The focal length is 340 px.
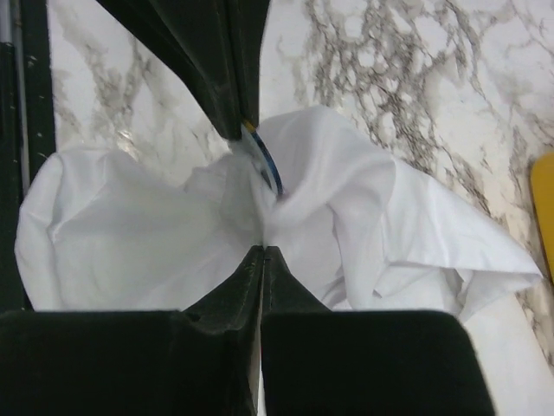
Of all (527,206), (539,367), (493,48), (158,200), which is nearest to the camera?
(158,200)

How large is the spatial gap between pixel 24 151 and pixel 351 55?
0.381 m

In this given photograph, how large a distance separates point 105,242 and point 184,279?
8.6 centimetres

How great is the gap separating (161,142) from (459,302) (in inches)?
14.25

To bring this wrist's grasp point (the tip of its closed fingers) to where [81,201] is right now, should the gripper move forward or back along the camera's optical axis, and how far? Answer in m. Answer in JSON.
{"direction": "forward", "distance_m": 0.171}

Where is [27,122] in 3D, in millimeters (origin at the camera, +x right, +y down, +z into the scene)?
(-269, -93, 358)

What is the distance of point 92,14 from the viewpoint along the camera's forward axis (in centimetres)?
38.1

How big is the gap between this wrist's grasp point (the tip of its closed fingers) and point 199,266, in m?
0.188

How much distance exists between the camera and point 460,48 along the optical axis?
0.433 meters

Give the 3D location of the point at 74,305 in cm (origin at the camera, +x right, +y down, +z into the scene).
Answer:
(-19.1, 8.9, 31.4)

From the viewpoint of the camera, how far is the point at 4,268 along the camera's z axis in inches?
12.95

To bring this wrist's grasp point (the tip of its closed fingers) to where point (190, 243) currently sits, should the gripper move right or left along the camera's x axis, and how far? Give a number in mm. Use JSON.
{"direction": "left", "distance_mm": 80}

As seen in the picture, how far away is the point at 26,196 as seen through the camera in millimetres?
322

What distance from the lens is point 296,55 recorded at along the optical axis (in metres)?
0.403

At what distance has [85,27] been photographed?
378 mm

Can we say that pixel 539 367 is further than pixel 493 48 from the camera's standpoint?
No

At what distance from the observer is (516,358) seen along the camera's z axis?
358 millimetres

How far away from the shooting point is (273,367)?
0.031 m

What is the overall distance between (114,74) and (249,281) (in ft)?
1.194

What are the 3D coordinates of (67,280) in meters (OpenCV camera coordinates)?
(-0.198, 0.066, 0.316)

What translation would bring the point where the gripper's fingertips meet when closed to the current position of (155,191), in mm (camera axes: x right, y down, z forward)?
(-118, -38, 191)

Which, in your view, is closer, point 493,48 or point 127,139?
point 127,139

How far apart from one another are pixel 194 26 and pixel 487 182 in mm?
424

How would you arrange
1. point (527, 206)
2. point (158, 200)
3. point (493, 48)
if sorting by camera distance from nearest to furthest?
point (158, 200) < point (527, 206) < point (493, 48)

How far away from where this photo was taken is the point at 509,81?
0.435m

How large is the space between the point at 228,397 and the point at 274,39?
0.415 meters
